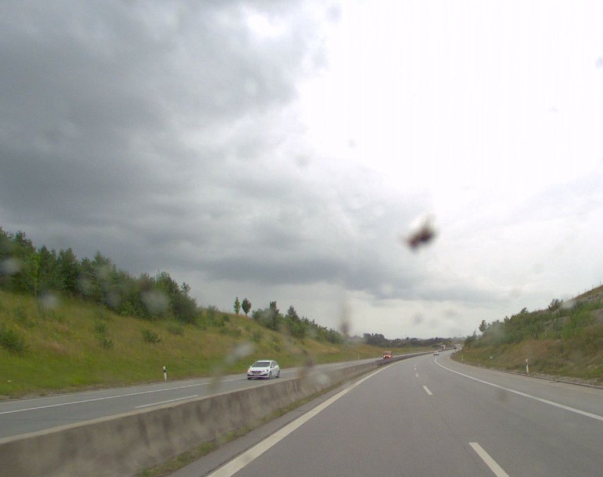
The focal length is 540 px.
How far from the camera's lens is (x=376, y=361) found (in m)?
64.9

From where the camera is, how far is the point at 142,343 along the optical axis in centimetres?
5200

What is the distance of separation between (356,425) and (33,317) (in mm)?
35772

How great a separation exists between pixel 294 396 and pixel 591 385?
569 inches

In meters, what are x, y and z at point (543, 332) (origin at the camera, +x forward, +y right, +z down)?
(60.21, 29.23, 10.73)

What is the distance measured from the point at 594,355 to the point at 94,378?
3166cm

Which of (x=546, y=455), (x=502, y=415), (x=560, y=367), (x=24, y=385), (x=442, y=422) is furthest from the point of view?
(x=560, y=367)

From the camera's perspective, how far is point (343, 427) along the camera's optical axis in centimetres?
1082

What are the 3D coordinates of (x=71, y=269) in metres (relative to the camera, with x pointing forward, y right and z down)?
(61.99, -23.65, 3.84)

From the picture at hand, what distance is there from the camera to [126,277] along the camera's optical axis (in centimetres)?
7885

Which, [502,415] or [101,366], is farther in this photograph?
[101,366]

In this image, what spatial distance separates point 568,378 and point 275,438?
23399mm

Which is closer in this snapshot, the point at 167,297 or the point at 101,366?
the point at 101,366

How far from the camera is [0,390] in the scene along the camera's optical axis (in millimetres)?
26620

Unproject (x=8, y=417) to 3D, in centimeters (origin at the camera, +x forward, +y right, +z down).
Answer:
(1764, -896, 557)

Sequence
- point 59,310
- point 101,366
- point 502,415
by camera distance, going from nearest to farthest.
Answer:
point 502,415
point 101,366
point 59,310

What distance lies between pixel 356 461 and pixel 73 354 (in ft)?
113

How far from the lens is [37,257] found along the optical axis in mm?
49953

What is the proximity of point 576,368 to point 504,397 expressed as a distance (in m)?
16.1

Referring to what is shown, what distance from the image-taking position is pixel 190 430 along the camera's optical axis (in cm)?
903

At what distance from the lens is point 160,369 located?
149ft

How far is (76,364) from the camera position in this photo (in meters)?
36.3

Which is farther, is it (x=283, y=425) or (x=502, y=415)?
(x=502, y=415)
